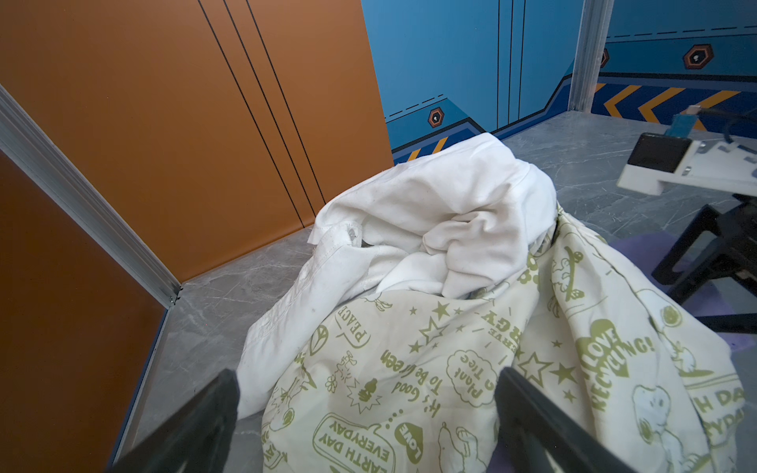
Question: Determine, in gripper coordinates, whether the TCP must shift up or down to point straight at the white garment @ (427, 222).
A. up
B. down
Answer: B

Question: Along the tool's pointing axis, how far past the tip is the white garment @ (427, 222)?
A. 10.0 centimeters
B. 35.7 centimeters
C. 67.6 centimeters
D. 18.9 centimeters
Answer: D

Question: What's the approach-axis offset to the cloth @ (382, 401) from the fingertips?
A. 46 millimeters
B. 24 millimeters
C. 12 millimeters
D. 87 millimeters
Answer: D

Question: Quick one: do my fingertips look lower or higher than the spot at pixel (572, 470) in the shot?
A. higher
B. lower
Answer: A

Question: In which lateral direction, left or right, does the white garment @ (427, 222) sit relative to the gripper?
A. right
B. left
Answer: A

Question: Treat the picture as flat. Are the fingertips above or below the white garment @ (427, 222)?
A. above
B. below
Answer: B

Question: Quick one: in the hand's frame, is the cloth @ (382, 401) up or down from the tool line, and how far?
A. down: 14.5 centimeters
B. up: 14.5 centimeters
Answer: A

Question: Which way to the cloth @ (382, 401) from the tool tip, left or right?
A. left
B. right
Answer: B

